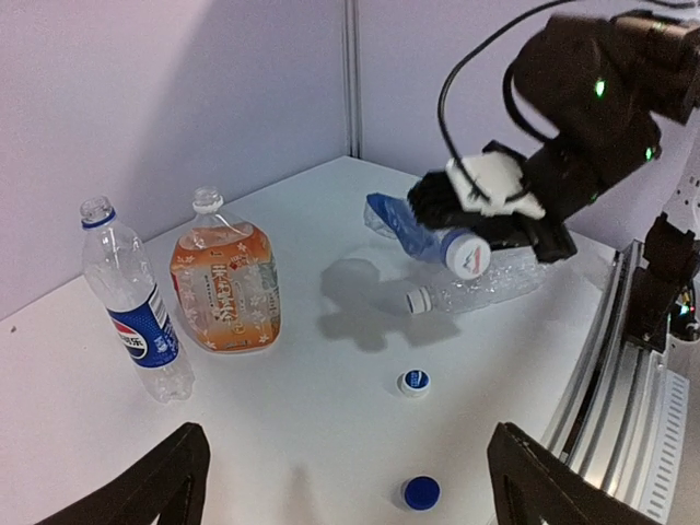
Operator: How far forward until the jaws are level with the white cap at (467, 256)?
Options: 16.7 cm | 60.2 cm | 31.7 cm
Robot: 16.7 cm
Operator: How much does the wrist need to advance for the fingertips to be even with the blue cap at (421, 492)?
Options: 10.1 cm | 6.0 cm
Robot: 10.1 cm
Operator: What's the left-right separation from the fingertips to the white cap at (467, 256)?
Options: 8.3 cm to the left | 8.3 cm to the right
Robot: 8.3 cm to the right
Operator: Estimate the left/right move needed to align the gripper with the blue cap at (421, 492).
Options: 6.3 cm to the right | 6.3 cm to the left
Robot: 6.3 cm to the right
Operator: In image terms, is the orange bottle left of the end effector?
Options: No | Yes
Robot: Yes
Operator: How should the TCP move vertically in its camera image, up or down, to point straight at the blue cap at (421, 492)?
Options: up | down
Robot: down
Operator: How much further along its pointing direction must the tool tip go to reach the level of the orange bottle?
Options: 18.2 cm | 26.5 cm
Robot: 26.5 cm
